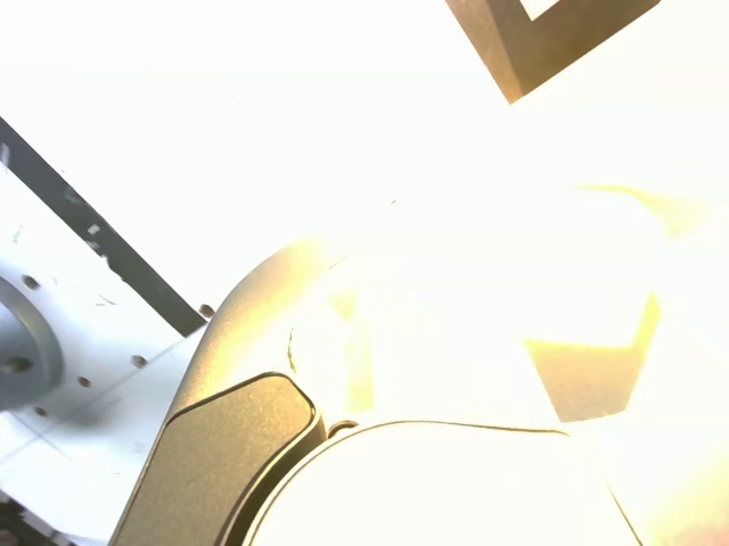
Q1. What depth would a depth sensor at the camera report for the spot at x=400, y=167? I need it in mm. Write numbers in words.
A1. One hundred sixty-six millimetres

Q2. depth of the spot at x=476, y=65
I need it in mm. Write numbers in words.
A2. One hundred forty-four millimetres

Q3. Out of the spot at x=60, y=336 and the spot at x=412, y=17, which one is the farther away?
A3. The spot at x=60, y=336

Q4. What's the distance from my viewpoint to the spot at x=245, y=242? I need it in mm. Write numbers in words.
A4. One hundred ninety-six millimetres

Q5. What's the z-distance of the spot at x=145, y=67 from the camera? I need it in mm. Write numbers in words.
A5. One hundred sixty-eight millimetres

